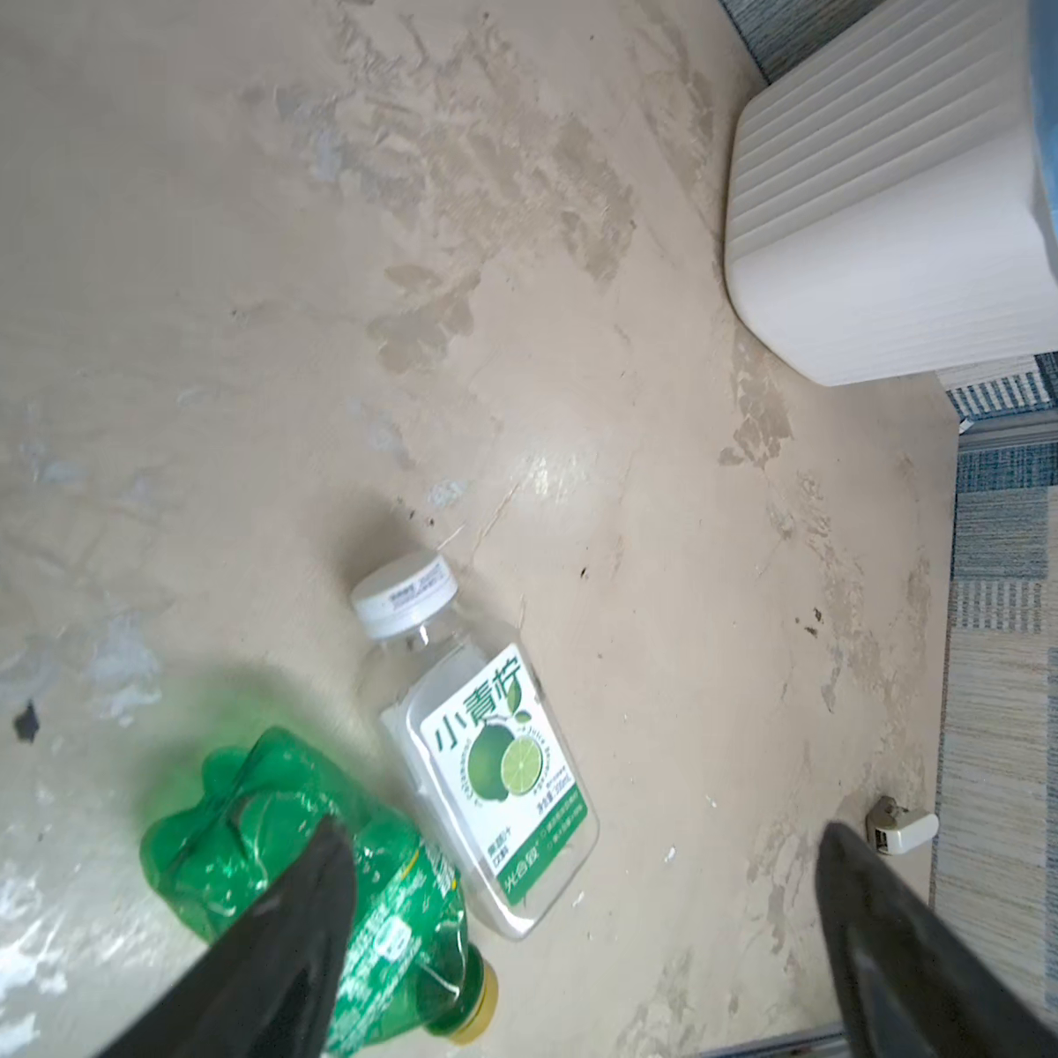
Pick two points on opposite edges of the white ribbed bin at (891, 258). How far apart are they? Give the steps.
Physical span ≈ 19.3 cm
Edge pixels: (727, 227), (1036, 162)
Apparent span = sqrt((1036 - 727)^2 + (227 - 162)^2) = 316 px
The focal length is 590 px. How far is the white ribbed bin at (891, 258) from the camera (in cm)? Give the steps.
Depth = focal length * physical span / apparent span = 590 * 19.3 / 316 = 36.0 cm
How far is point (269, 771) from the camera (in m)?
0.195
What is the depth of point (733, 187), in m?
0.457
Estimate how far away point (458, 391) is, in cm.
29.3
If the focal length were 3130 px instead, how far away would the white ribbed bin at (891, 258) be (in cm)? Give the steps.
Depth = focal length * physical span / apparent span = 3130 * 19.3 / 316 = 191.2 cm
